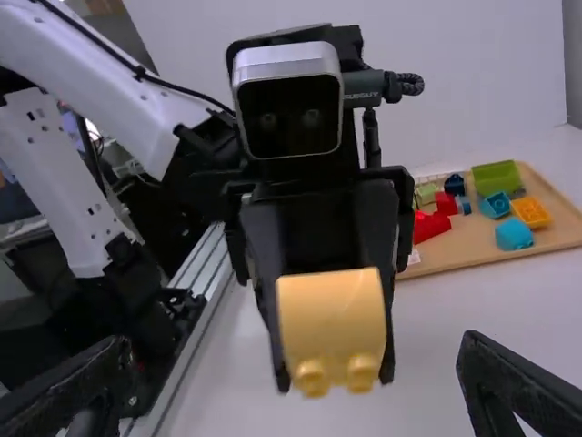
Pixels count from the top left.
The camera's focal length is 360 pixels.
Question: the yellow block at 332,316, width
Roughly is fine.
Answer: 0.03 meters

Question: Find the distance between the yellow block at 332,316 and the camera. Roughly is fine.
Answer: 0.11 meters

